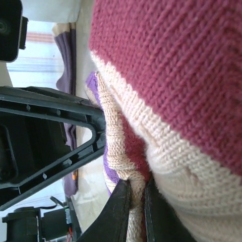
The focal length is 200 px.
Of the surface at (x=44, y=59) and the surface at (x=116, y=217), nearest the camera position is the surface at (x=116, y=217).
The distance of the surface at (x=169, y=181) from the surface at (x=56, y=133) is about 8.9 centimetres.
In terms of distance to the camera, between the surface at (x=56, y=133) and the dark red knit at (x=201, y=75) the larger belongs to the surface at (x=56, y=133).
The distance from the camera to the surface at (x=48, y=28) is 70.5 centimetres.
Looking at the surface at (x=169, y=181) and the surface at (x=57, y=189), the camera sits closer to the surface at (x=169, y=181).
The estimated depth of the surface at (x=215, y=112) from the camera is 5.5 centimetres.
